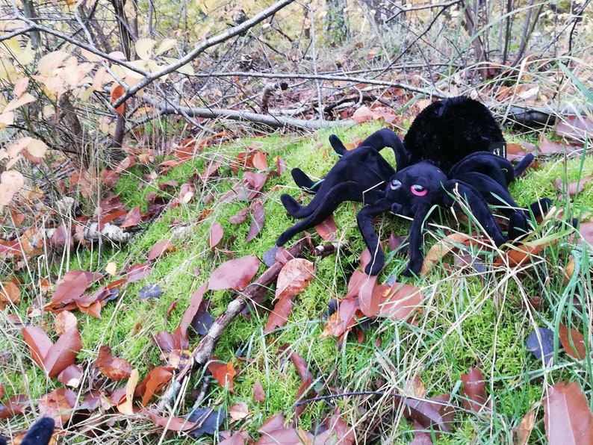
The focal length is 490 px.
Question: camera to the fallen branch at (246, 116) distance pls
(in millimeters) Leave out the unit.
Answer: 968

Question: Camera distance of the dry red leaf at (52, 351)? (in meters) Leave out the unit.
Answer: 0.573

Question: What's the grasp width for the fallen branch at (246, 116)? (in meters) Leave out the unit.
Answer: 0.018

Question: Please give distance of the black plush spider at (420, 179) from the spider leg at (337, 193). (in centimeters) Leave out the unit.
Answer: 9.1

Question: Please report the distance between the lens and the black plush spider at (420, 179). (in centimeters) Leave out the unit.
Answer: 51.8

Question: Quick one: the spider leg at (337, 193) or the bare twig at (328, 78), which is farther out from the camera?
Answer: bare twig

